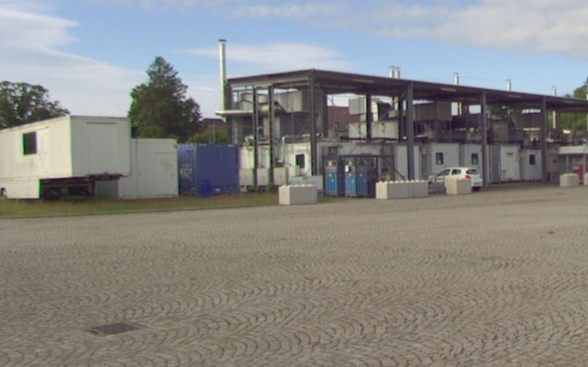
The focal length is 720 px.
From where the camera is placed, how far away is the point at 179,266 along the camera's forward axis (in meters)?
13.5

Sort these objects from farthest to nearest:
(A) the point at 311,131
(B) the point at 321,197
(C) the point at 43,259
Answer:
1. (A) the point at 311,131
2. (B) the point at 321,197
3. (C) the point at 43,259

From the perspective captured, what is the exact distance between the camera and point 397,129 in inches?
2069

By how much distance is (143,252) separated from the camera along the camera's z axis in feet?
51.4

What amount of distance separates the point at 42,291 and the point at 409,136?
3523 centimetres

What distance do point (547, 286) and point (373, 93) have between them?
3887 cm

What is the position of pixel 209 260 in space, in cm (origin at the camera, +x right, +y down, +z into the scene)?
(-154, 141, 1415)

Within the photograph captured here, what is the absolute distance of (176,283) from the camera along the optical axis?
11.6 m

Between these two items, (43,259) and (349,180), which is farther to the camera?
(349,180)

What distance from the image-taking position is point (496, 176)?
2120 inches

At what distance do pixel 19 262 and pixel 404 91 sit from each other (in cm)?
3303

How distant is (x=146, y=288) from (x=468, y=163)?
43331mm

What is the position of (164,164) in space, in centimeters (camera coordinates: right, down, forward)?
(-616, -92, 3703)

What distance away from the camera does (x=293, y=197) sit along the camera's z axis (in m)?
33.2

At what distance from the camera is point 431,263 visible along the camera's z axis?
11778mm

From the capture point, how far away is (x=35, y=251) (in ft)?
54.7

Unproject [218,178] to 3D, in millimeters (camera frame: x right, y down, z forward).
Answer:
(-3783, -263, 38901)

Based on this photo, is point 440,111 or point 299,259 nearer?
point 299,259

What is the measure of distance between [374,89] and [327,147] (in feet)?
26.5

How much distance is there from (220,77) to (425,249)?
34.7 m

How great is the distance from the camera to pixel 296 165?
139 feet

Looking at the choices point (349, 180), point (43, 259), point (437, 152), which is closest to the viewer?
point (43, 259)
